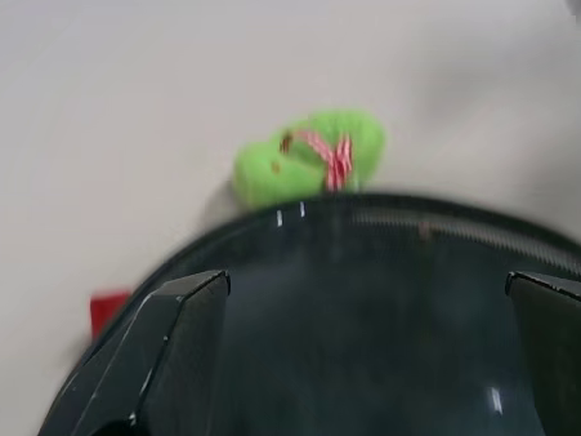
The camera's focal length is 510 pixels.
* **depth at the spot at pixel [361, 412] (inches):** 5.8
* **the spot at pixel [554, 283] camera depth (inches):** 3.4
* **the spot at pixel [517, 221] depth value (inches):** 7.2
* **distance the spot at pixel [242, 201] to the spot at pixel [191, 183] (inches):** 1.2
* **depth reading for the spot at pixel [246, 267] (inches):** 7.3
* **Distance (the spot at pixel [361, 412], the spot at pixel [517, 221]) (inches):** 3.6
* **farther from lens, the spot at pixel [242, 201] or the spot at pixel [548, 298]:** spot at pixel [242, 201]
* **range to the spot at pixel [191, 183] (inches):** 9.4
